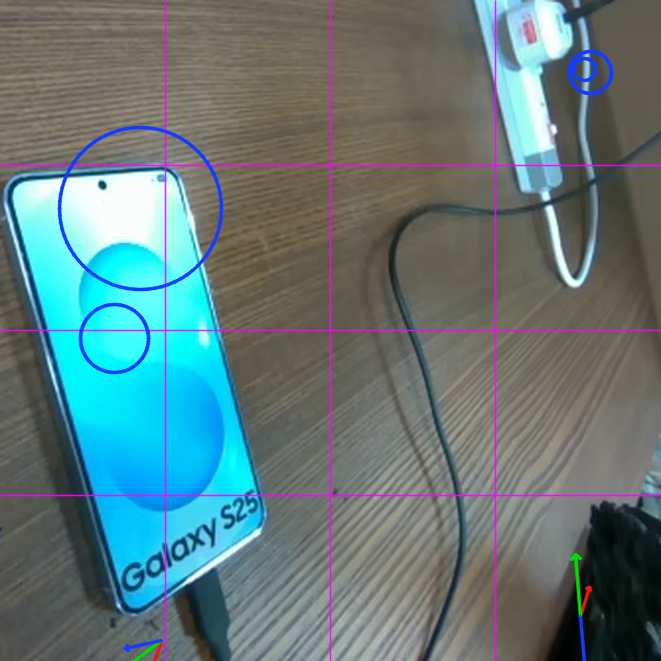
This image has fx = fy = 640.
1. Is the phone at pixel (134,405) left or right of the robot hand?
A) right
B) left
B
